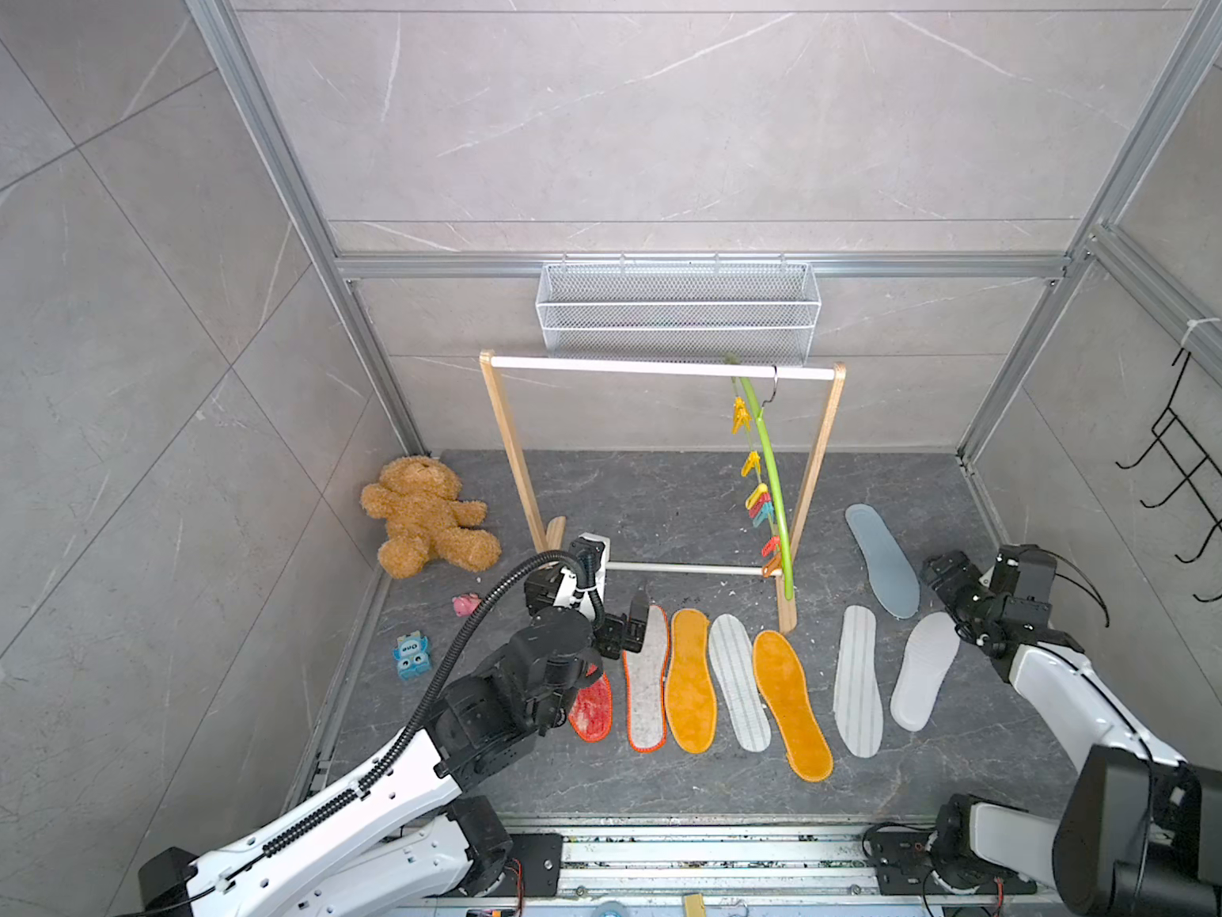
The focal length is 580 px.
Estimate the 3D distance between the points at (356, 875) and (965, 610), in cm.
75.2
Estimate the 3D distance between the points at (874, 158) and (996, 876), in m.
0.948
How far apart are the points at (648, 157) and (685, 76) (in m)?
0.111
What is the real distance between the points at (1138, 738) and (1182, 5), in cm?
86.8
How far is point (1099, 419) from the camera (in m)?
0.924
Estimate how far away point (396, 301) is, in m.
1.002
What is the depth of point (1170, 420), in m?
0.778
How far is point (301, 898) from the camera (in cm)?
44.2
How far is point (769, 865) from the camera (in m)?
0.764
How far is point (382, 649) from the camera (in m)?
0.957
